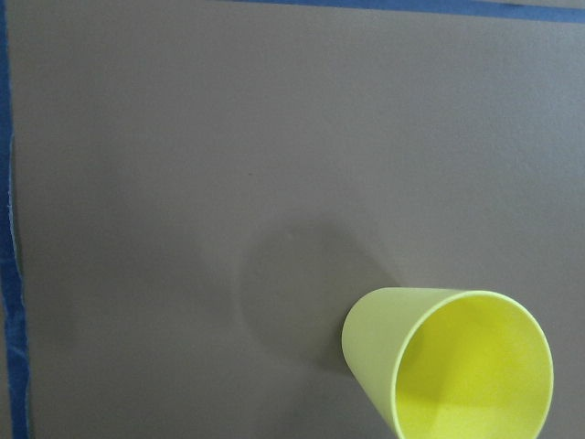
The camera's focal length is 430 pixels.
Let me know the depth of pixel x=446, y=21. approximately 0.262m
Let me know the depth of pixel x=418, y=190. approximately 0.256m
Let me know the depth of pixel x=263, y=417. approximately 0.232m
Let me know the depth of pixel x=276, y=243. approximately 0.235m
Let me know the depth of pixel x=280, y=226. approximately 0.235m
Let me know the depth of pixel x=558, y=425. approximately 0.278m
